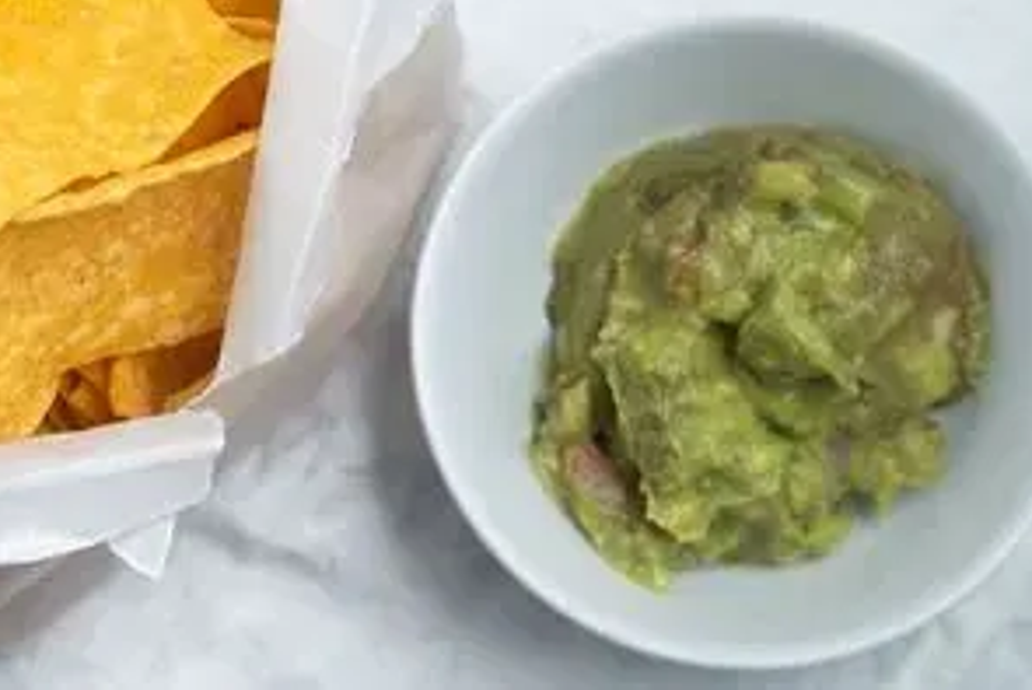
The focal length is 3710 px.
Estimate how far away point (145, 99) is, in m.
0.59
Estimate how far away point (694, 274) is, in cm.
58.8
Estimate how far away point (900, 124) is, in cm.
61.4
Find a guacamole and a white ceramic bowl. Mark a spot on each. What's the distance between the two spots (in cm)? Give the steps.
Guacamole: at (753, 348), depth ≈ 58.8 cm
White ceramic bowl: at (512, 337), depth ≈ 62.8 cm
Gap across the image ≈ 3.5 cm
Depth gap = 62.8 - 58.8 = 4.0 cm
Total distance = √(gap across the image² + depth gap²) = √(3.5² + 4.0²) = 5.3 cm
